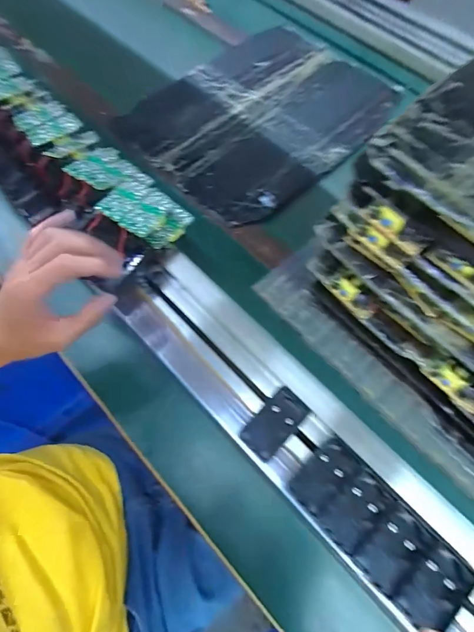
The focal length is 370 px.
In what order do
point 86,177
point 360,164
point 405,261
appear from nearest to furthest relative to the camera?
point 360,164, point 405,261, point 86,177

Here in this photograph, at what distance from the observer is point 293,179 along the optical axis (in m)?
0.620

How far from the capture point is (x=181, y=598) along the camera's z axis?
47.3 centimetres

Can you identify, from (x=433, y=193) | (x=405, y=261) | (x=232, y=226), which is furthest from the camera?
(x=232, y=226)

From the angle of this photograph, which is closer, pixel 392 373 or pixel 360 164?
pixel 360 164

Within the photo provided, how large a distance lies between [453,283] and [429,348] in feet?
0.377

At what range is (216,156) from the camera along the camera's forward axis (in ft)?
2.079

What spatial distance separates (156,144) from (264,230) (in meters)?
0.256

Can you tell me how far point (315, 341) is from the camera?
491 mm

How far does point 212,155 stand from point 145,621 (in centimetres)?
68.2

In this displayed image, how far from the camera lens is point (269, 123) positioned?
0.674 m

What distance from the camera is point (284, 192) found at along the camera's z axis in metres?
0.606

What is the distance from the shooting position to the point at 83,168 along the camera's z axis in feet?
1.560

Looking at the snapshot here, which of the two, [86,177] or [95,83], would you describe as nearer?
[86,177]

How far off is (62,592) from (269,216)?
1.759ft

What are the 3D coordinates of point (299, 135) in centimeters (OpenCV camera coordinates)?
(11.1, -32.4, 66.4)

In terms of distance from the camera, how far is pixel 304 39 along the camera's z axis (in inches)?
30.72

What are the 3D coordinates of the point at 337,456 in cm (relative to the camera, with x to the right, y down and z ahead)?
(10.5, 14.5, 38.4)

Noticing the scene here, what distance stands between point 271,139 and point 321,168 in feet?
0.364

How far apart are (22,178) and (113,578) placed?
1.720 feet

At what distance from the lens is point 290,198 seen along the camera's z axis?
23.75 inches

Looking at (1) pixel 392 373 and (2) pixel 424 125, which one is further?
(1) pixel 392 373

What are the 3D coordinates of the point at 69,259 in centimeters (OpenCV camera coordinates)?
(-14.9, -5.1, 33.0)
